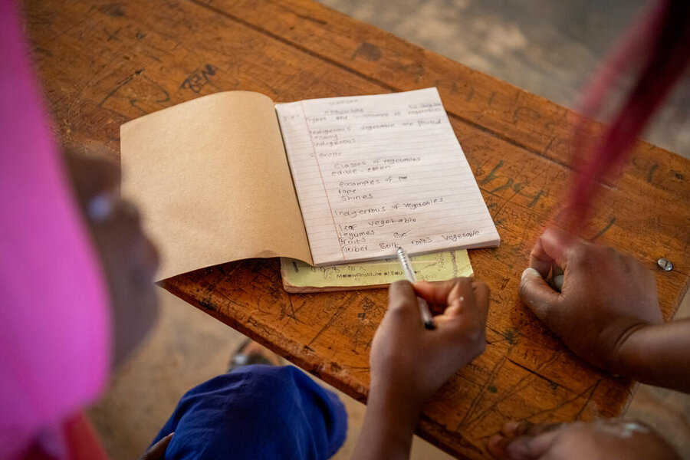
Is distance camera to the yellow booklet smaller than 500 mm? Yes or no?
Answer: No
Straight-line distance, the open notebook @ x=302, y=180 to the lined notebook page @ x=382, y=177 in millimetres?
Answer: 72
Camera distance of the open notebook in millimetres?
Answer: 730
What is the depth value of the lined notebook page @ x=382, y=177 in millimetres?
Answer: 741
Find out if the point at x=156, y=7 is farther than 400 mm from the camera
Yes or no?
Answer: Yes
How far are the point at x=156, y=7 and the yellow booklet @ x=372, y=272 from each other in millimetres?
Answer: 416
